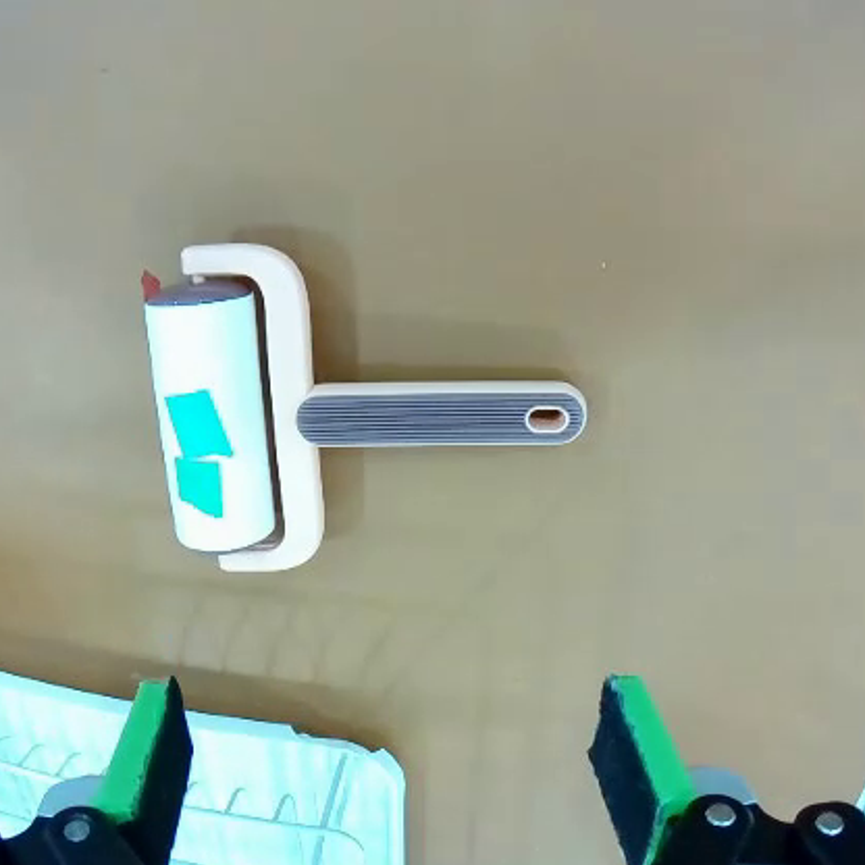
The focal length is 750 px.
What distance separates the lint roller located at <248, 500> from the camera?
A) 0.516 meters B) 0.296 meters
B
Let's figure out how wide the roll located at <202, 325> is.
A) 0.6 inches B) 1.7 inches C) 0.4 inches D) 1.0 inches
B
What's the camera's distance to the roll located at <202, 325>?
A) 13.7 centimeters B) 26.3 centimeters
B
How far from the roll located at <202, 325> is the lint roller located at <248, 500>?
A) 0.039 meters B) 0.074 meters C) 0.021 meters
B
